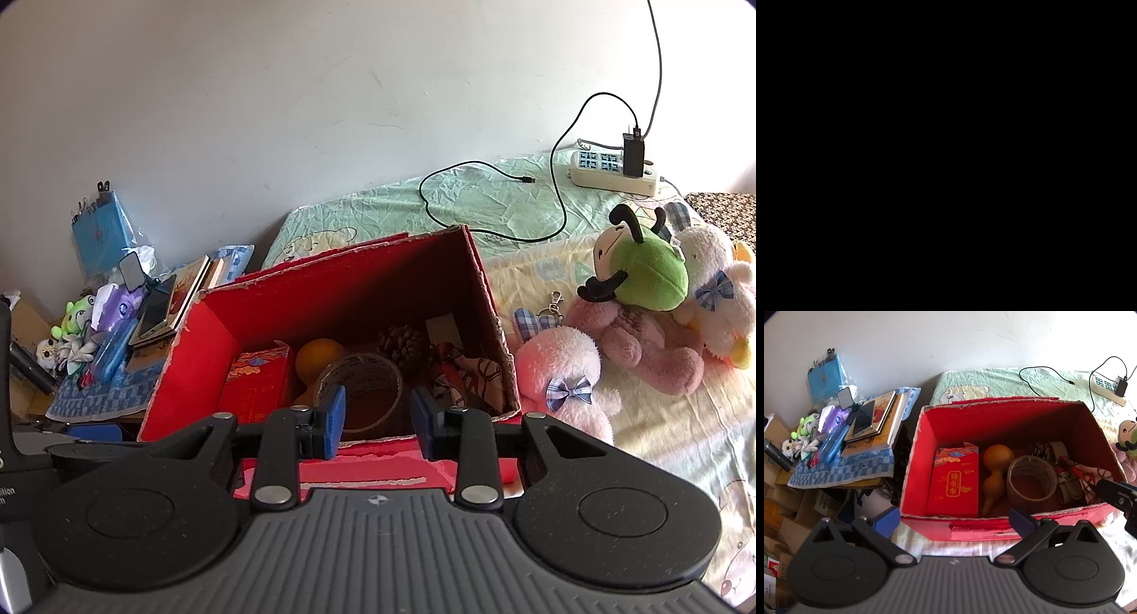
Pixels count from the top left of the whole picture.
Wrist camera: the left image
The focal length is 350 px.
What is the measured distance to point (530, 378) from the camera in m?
0.259

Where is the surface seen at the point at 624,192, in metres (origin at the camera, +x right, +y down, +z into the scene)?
(0.417, -0.193, 0.477)

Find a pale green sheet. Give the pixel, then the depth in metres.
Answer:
(477, 202), 0.565 metres

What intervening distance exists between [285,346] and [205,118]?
55.3 cm

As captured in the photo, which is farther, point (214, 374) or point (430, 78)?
point (430, 78)

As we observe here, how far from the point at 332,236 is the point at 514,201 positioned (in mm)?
316

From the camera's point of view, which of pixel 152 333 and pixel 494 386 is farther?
pixel 152 333

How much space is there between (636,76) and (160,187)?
1109 millimetres

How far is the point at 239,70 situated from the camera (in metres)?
0.535

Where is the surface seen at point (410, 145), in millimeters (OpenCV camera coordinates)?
(61, -318, 647)

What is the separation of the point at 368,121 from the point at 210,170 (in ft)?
1.192

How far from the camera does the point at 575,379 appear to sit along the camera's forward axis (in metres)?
0.245

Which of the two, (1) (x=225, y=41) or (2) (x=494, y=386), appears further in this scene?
(1) (x=225, y=41)

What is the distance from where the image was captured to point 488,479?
0.060m

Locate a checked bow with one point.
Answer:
[558,393]

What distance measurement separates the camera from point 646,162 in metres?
0.458

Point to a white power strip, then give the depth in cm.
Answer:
(614,171), 47.0 cm

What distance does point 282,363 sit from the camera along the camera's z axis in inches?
14.17

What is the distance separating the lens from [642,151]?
0.404 meters

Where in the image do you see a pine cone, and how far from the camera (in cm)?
(401, 342), 33.1 cm

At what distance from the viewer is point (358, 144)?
65.0 centimetres
